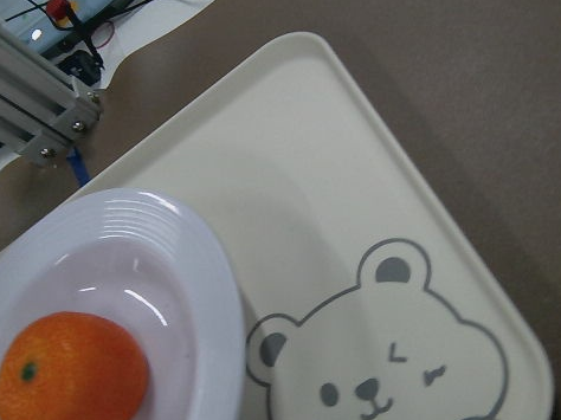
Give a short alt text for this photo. Fruit in a white dish on a cartoon tray
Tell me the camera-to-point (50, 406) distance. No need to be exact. 24 centimeters
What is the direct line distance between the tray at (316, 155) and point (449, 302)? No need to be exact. 11 centimeters
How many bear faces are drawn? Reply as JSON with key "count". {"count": 1}
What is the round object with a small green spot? It looks like an orange or a similar citrus fruit.
